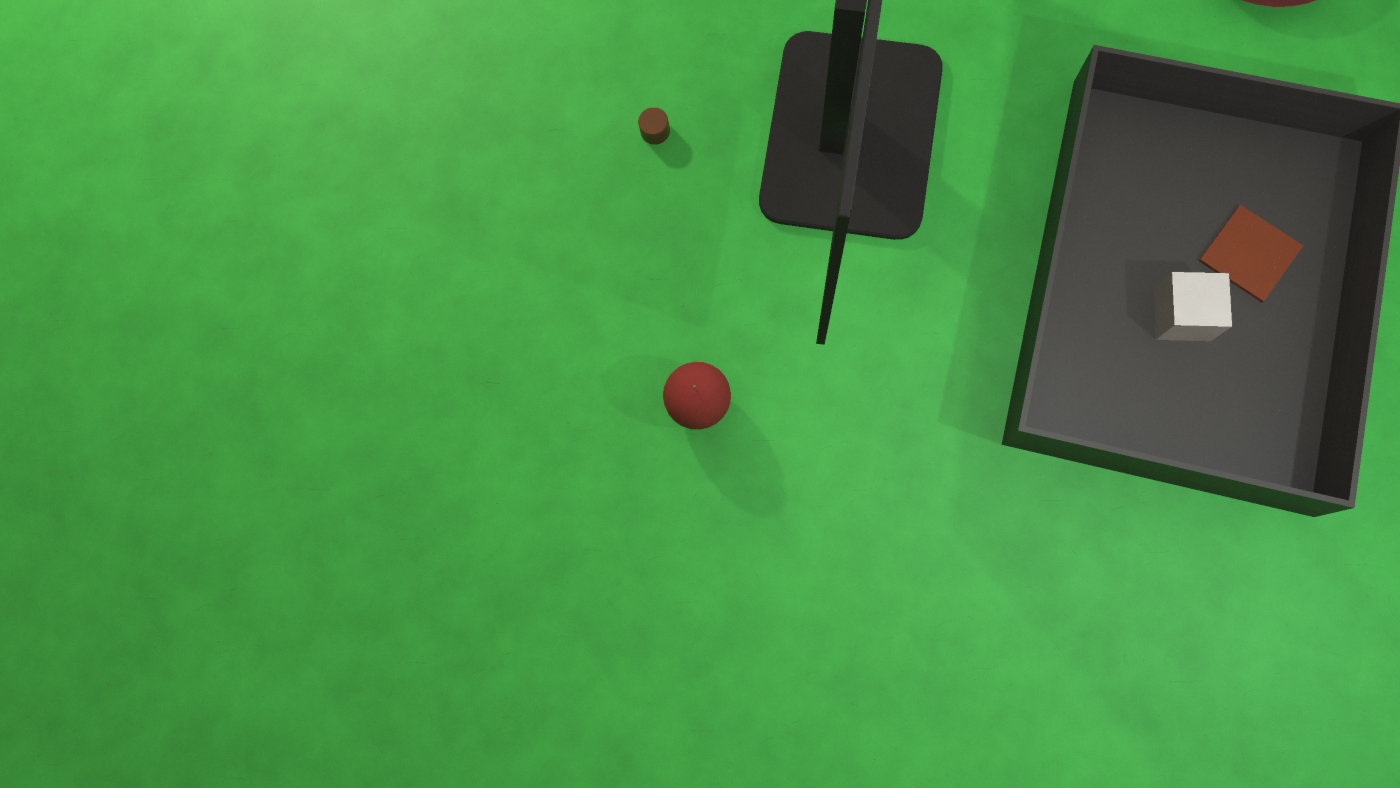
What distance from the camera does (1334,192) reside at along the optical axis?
1.13 meters

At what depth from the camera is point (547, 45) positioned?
1225 mm

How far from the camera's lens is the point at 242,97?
123.2 centimetres

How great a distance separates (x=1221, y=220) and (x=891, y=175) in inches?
13.21

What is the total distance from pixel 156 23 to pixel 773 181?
722mm

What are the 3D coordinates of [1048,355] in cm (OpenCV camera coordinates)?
(34.8, -3.8, 111.4)

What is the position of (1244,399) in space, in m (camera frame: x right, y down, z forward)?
(0.533, 0.005, 1.094)

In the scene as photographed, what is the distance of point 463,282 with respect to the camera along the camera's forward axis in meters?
1.17

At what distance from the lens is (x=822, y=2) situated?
121.7 centimetres

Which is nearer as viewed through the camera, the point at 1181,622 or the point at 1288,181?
the point at 1181,622

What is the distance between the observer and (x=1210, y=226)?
1134 mm

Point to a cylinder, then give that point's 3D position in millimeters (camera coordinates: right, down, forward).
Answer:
(654, 125), at (-48, -281, 1170)

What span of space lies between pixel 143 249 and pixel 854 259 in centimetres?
75.8

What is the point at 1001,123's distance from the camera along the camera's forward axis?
1.17m

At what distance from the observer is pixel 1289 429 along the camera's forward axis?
108.5 cm

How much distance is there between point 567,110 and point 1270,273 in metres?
0.74

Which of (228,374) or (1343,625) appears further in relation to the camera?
(228,374)

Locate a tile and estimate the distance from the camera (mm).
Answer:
(1251, 253), 1120 mm

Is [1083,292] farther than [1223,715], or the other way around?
[1083,292]
